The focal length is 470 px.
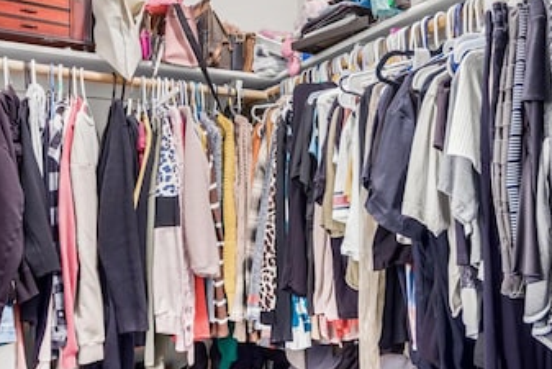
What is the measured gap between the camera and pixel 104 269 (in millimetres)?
1690

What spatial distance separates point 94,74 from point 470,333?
170 centimetres

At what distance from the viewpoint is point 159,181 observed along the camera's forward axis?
1810 millimetres

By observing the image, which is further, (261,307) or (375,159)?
(261,307)

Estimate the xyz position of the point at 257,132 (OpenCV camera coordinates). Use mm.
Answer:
(-70, -219, 2013)

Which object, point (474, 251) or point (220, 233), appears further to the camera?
point (220, 233)

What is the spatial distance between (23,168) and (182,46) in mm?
892

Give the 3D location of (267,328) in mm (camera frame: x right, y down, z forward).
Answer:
(-27, 557, 1805)

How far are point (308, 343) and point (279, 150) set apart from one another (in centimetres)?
71

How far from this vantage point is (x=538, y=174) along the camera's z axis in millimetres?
824

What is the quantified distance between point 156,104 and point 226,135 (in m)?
0.32

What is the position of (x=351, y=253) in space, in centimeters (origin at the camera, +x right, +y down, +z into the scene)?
(22, 20, 132)

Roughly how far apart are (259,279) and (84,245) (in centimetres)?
62

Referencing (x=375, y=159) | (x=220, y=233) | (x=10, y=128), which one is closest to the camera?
(x=375, y=159)

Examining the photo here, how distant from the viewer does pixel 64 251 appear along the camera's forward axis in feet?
5.35

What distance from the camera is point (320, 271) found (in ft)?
5.12

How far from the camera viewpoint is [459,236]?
1021 mm

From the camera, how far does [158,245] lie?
176 centimetres

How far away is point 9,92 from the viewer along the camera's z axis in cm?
167

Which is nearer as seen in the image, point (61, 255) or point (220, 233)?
point (61, 255)

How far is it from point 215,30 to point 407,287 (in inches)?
61.2

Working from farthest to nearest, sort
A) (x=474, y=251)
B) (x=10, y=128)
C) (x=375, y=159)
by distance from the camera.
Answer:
(x=10, y=128) > (x=375, y=159) > (x=474, y=251)

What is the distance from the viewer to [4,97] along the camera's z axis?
1634 millimetres
